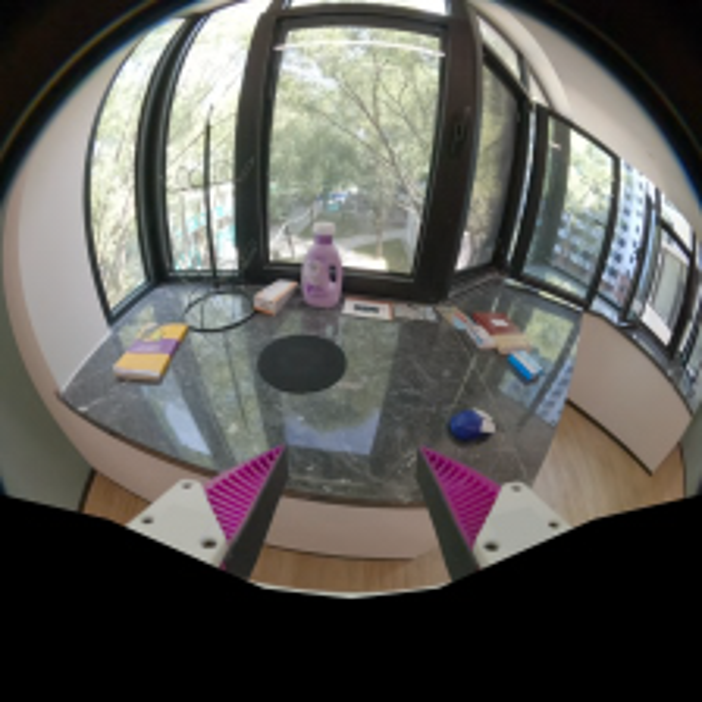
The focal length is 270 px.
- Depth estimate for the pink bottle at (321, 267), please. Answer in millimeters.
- Looks like 805 mm.
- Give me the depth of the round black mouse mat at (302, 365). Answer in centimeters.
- The camera is 66 cm from the round black mouse mat at (302, 365).
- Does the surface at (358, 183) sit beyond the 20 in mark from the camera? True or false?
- True
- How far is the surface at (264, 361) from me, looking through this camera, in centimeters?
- About 65 cm from the camera.
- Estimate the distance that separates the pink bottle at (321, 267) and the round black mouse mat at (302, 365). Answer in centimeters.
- roughly 32 cm
